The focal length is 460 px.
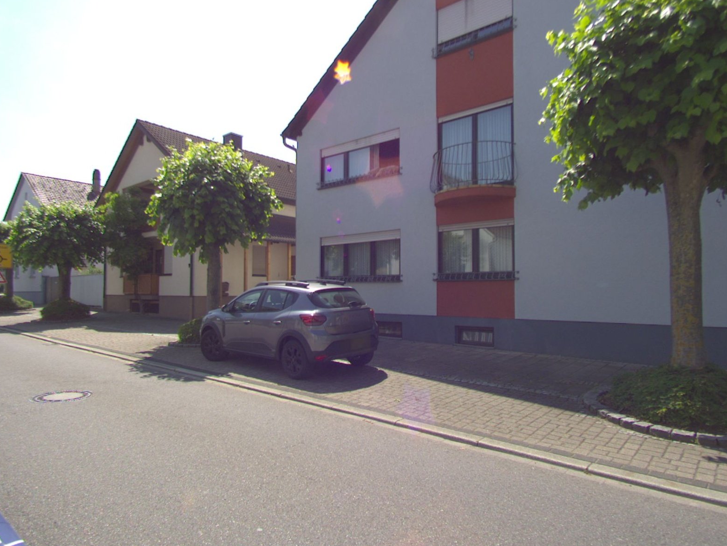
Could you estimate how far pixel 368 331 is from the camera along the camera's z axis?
25.9ft

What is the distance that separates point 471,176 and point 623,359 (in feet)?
16.7

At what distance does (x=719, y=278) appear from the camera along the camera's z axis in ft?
26.7

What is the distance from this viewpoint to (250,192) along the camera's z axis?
40.6 ft

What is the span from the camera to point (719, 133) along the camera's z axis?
4524 mm

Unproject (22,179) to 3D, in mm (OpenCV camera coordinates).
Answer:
(-25795, -6844, 33960)

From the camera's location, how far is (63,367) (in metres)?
9.25

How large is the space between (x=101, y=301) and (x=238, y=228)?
1701 cm

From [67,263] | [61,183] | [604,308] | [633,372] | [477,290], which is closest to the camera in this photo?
[633,372]

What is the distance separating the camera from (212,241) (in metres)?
10.8

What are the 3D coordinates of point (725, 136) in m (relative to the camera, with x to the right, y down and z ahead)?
(3.88, -1.42, 5.14)

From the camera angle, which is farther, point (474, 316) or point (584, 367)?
point (474, 316)

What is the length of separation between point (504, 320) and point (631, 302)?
2468 mm

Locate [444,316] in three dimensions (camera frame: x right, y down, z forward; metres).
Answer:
(1.95, 1.01, 11.30)

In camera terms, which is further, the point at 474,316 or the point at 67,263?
the point at 67,263

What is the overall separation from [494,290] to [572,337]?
1836mm

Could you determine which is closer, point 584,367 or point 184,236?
point 584,367

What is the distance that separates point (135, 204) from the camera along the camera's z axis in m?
20.0

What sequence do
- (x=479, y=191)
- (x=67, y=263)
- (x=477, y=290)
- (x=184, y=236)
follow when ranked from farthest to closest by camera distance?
(x=67, y=263) → (x=184, y=236) → (x=477, y=290) → (x=479, y=191)

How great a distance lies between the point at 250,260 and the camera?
67.3 ft

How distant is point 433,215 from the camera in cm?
1157

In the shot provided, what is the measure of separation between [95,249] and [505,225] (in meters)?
17.0

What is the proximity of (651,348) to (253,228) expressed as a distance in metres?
9.92
